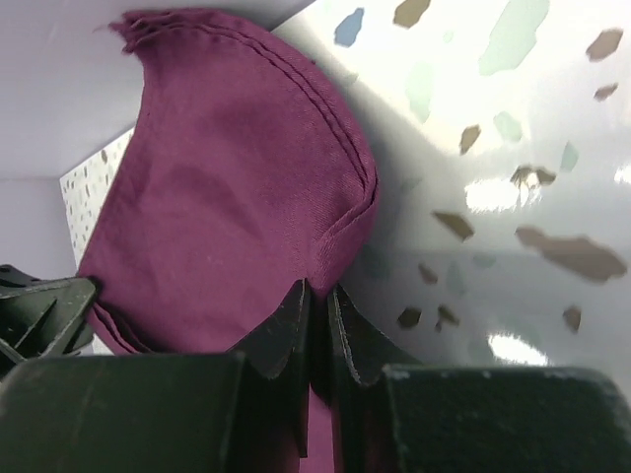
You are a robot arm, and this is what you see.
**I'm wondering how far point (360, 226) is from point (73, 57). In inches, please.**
7.7 in

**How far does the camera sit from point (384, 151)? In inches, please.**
6.4 in

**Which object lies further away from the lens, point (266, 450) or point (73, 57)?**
point (73, 57)

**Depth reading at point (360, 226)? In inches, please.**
5.3 in

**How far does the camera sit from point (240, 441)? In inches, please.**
1.4 in

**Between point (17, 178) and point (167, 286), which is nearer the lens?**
point (167, 286)

